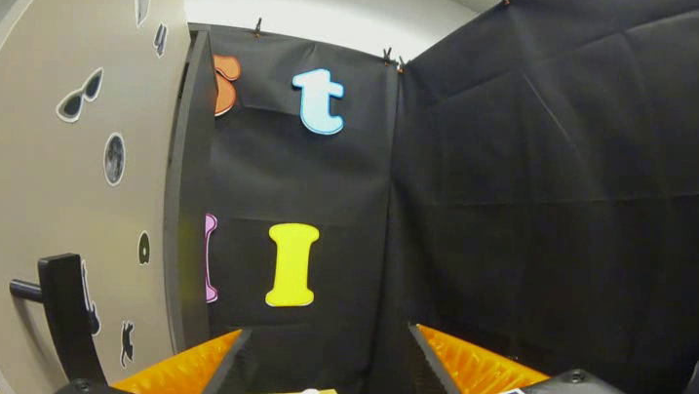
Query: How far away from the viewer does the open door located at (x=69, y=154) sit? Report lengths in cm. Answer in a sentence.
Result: The open door located at (x=69, y=154) is at a depth of 11.8 cm.
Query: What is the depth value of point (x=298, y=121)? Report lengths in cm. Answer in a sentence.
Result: The distance from the camera to point (x=298, y=121) is 99.3 cm.
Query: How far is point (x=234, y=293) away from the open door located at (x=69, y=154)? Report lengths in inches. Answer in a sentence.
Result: The distance separating point (x=234, y=293) and the open door located at (x=69, y=154) is roughly 34.7 in.
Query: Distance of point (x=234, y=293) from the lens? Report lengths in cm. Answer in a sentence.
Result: The estimated depth of point (x=234, y=293) from the camera is 89.1 cm.
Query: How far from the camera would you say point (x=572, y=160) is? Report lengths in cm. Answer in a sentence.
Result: The distance between the lens and point (x=572, y=160) is 49.8 cm.
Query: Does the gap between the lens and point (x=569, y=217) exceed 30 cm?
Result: Yes.
